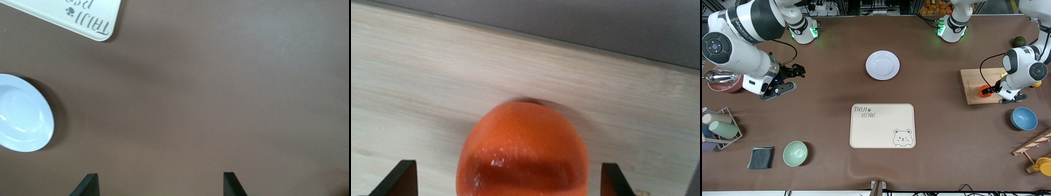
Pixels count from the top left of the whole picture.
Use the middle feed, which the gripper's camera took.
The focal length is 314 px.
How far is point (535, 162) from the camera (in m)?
0.153
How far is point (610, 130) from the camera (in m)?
0.198
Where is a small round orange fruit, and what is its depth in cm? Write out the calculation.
Position in the image: (523, 172)
Edges: (457, 168), (588, 175)
Apparent size = √((588 − 457)² + (175 − 168)²) = 131 px
Real size ≈ 7.0 cm
Depth = focal length × real size ÷ apparent size = 314 × 7.0 ÷ 131 = 16.8 cm
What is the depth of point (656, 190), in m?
0.206
